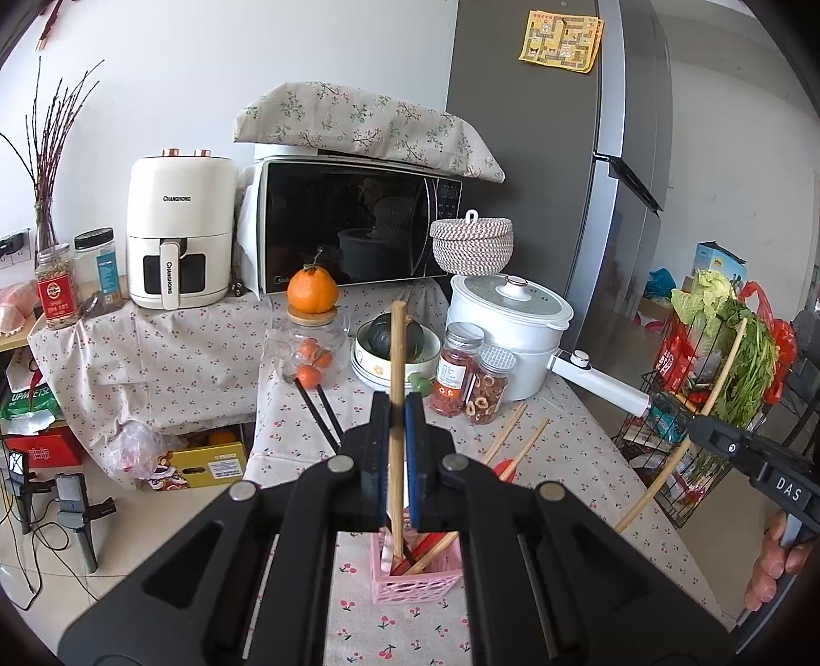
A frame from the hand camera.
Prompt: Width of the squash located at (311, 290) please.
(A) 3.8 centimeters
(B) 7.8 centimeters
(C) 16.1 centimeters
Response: B

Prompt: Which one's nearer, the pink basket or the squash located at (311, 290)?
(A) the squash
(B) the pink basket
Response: B

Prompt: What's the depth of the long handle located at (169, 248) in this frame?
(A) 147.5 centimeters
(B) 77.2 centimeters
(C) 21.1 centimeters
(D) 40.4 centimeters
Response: D

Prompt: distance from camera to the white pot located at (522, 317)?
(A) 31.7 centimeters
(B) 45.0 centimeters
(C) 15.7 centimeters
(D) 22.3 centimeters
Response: B

